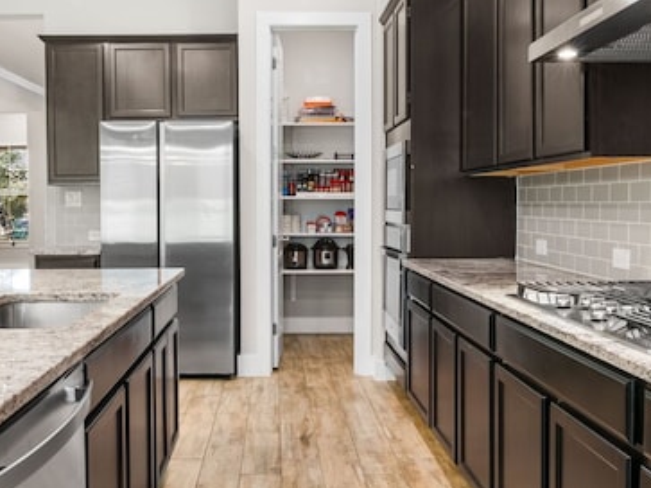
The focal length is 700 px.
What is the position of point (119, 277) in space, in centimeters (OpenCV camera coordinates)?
(-89, 14, 294)

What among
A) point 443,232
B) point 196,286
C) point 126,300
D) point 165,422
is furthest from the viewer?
point 196,286

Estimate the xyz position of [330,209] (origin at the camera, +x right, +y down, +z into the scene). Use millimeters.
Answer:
(40, -319, 6388)

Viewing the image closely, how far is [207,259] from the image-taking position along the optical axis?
4.70 m

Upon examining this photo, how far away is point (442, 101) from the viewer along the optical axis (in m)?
3.90

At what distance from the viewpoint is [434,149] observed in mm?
3910

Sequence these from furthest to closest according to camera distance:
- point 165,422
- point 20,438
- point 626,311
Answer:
point 165,422 > point 626,311 > point 20,438

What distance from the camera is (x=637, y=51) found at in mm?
2330

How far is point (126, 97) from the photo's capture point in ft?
16.4

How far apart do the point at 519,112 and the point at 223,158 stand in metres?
2.16

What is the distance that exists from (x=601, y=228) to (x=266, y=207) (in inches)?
94.7

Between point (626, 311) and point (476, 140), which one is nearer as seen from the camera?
point (626, 311)

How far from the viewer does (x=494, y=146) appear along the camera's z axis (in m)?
3.51

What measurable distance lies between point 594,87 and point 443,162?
1.48 metres

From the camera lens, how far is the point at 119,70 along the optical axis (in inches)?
196

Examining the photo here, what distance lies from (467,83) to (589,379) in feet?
8.11

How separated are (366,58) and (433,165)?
50.2 inches

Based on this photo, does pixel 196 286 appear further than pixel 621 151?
Yes

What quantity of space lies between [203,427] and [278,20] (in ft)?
9.10

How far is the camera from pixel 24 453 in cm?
116

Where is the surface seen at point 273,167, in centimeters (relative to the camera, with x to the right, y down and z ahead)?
(-37, -53, 488)

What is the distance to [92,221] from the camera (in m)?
5.45

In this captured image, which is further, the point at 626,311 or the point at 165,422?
the point at 165,422
